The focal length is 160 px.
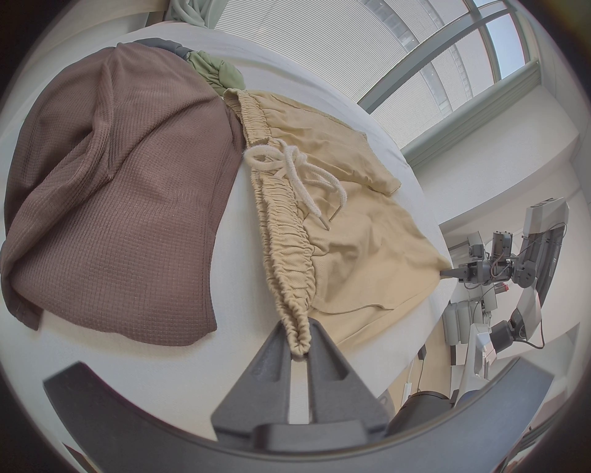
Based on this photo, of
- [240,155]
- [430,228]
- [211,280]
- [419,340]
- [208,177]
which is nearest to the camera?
[211,280]

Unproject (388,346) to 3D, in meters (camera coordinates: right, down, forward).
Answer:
(0.138, 0.164, 0.186)

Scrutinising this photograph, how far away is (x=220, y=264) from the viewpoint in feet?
0.392

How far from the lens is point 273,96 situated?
0.765 feet

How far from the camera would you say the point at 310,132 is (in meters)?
0.216

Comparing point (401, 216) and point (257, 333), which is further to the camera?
point (401, 216)

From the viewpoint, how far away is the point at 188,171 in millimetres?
116

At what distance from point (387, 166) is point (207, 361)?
68.4 cm

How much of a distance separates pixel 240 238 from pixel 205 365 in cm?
10.5

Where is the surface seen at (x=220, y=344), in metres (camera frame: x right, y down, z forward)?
(-0.054, 0.078, 0.095)

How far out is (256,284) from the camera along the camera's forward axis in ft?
0.423

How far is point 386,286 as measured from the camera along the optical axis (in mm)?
218

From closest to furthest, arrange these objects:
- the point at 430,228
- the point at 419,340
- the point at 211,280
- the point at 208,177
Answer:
the point at 211,280 → the point at 208,177 → the point at 419,340 → the point at 430,228

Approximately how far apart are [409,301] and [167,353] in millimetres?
339

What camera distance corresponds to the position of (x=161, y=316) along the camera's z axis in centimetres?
6.7

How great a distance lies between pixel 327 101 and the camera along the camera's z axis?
46.4 centimetres

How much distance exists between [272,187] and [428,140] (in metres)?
2.023

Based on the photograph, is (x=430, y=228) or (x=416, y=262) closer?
(x=416, y=262)

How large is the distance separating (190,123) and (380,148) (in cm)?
73.9

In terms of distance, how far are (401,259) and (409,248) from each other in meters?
0.059

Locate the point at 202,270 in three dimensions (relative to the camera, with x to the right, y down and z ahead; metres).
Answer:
(-0.063, 0.023, 0.097)

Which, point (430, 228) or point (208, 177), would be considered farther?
point (430, 228)

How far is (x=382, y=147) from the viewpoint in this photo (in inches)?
25.05
